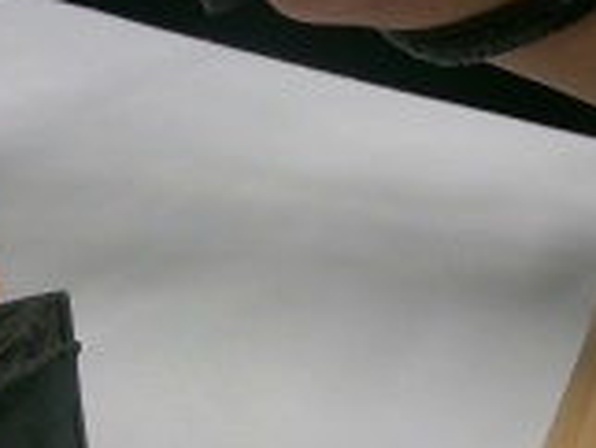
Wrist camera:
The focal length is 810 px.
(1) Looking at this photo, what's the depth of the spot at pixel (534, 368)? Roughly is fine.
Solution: About 29cm
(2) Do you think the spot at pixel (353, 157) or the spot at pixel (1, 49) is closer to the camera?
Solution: The spot at pixel (353, 157)
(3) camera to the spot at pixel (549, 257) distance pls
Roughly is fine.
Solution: About 37cm
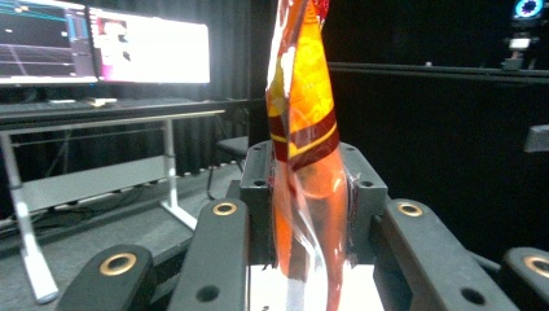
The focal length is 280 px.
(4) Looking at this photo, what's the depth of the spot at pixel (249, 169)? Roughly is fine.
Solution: About 9cm
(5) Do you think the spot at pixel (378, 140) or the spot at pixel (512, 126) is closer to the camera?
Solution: The spot at pixel (512, 126)
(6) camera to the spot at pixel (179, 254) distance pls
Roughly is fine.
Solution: About 7cm
